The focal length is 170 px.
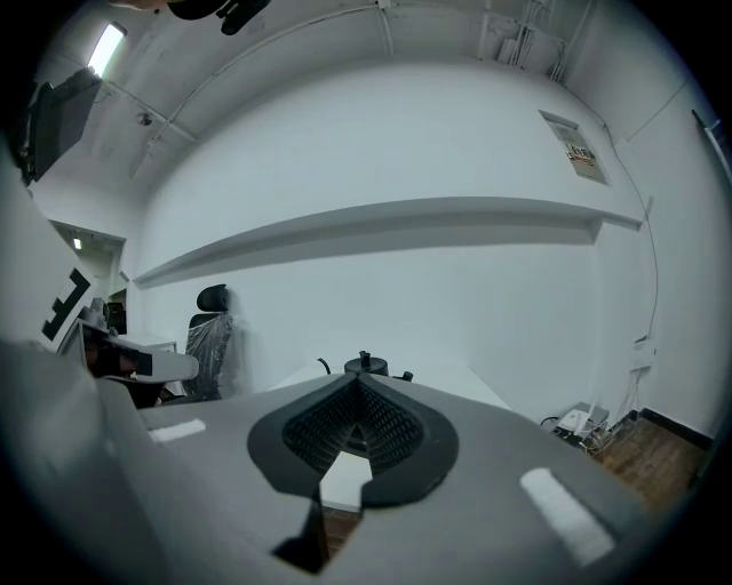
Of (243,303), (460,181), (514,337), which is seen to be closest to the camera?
(460,181)

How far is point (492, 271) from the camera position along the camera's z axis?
675mm

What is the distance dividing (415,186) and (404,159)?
0.153 metres

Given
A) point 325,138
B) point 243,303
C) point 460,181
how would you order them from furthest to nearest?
point 243,303 → point 325,138 → point 460,181

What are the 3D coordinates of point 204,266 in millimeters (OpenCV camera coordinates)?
(-1224, -171, 1030)

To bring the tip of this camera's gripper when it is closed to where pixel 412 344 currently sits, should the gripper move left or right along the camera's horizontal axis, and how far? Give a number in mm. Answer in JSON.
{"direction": "right", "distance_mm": 216}

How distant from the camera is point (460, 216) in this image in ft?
2.350

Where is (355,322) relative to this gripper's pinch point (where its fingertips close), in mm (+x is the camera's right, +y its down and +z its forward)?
(-38, 101, 676)

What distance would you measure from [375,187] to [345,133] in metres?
0.398

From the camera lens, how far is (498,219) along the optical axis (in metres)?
0.679

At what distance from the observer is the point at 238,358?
0.910 m

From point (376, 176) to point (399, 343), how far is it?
2.365 feet

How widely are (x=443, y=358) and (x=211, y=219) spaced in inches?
59.89

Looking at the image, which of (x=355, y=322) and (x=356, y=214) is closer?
(x=356, y=214)

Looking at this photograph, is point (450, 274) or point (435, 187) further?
point (450, 274)

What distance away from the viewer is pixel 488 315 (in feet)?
2.192

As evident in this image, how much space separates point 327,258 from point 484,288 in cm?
74.2

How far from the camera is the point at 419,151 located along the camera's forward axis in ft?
2.002

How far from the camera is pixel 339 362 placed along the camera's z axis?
2.581 ft

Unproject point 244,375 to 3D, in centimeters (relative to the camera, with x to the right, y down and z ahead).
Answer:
(-76.4, 54.6, 89.6)

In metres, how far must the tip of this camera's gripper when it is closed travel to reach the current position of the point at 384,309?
0.661

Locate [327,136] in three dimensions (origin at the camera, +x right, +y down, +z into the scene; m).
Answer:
(-0.190, -0.780, 0.701)

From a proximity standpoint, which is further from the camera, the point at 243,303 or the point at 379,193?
the point at 243,303

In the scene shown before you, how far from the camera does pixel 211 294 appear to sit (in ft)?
2.918

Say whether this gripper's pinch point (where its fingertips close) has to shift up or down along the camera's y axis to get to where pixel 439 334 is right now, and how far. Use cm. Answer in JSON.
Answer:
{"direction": "down", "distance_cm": 14.4}

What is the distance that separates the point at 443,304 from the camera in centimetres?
71.2

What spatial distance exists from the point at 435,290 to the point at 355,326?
39.2cm
